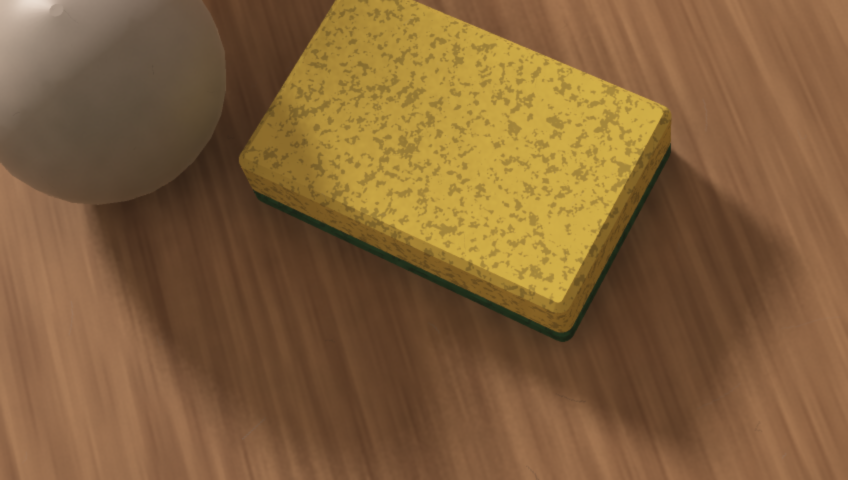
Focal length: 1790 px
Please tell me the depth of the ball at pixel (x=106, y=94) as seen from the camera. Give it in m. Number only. 0.430
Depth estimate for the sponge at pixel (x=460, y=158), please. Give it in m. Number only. 0.451
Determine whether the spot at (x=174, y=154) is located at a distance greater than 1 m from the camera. no
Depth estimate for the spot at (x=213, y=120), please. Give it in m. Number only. 0.457
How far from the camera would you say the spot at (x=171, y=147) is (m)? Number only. 0.446
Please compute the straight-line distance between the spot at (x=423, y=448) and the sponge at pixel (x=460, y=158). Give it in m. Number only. 0.073
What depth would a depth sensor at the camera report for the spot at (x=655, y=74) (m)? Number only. 0.480
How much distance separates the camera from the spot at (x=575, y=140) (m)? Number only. 0.449
